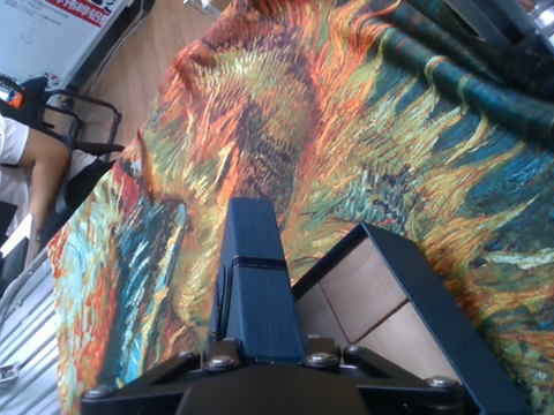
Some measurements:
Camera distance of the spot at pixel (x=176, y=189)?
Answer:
0.685 m
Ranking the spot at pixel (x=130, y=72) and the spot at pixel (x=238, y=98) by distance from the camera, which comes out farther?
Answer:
the spot at pixel (x=130, y=72)
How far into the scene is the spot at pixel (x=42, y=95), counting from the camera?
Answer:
2.727 m
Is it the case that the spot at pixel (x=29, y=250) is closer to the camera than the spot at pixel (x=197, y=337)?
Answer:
no
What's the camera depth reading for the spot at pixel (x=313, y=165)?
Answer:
0.520 m
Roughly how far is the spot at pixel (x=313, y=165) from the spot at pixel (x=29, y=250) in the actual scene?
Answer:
0.964 m
